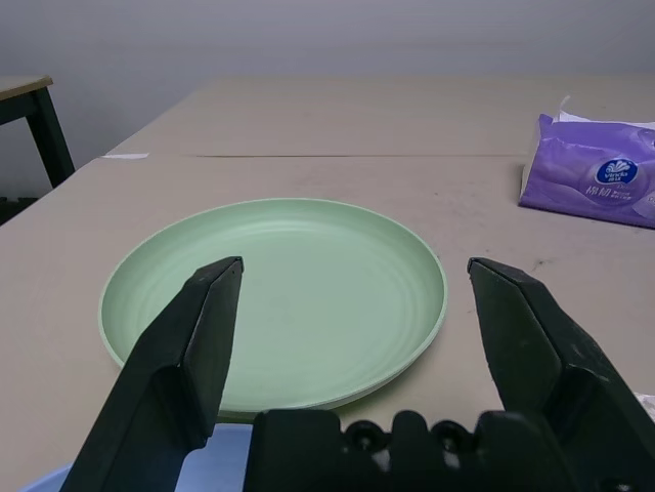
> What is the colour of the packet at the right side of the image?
The packet is predominantly purple.
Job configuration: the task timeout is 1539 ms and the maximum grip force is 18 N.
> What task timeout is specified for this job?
1539 ms
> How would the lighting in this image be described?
Even, diffuse indoor lighting.
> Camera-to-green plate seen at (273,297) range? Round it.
about 0.24 meters
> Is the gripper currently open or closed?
The gripper is open.
